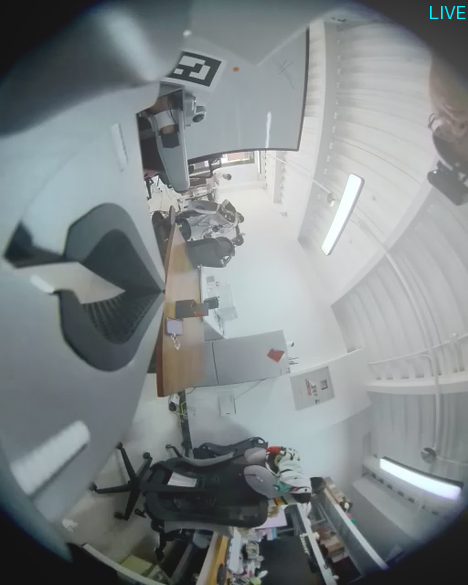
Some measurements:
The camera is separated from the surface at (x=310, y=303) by 7.2 feet.
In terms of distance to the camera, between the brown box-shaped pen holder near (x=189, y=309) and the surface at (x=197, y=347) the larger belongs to the surface at (x=197, y=347).
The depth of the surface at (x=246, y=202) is 12.3 feet.
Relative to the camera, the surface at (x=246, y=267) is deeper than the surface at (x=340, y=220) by 4.3 feet.
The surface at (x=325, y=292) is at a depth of 7.4 feet.
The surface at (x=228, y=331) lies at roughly 6.9 feet from the camera.
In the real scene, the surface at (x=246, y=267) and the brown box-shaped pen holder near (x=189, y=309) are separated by 6.9 feet, point to point.
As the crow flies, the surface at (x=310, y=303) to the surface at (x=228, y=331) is 4.8 feet.
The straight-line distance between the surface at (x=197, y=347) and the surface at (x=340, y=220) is 6.7 feet.
